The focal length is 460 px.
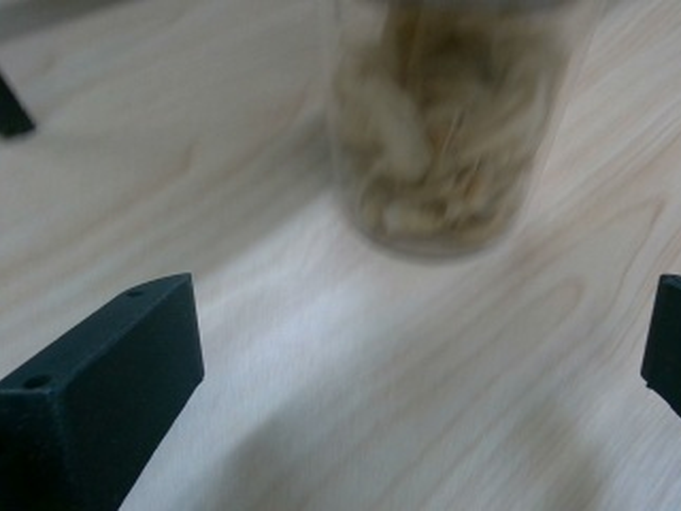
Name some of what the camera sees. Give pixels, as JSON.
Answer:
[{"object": "jar", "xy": [452, 128]}]

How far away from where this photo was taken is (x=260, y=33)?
0.270 m

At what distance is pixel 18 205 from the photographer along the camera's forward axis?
0.190 m

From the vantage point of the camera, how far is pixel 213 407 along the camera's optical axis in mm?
134

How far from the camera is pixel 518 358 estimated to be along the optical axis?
137mm

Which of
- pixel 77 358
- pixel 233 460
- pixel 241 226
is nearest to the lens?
pixel 77 358

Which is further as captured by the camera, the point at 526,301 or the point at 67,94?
the point at 67,94

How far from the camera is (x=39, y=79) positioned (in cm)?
24.7

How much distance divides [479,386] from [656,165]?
13.3 centimetres

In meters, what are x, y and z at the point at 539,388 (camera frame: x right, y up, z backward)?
(0.059, -0.039, -0.131)

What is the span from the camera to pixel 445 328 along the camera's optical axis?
0.145 meters

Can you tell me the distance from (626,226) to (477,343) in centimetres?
8.1

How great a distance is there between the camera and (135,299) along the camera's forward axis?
0.081 m

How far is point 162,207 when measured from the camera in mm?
185

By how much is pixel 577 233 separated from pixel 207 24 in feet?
0.782

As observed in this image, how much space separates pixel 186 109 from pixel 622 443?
219 millimetres

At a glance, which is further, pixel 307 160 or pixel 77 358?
pixel 307 160

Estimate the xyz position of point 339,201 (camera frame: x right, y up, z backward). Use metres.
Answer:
(0.000, 0.021, -0.182)
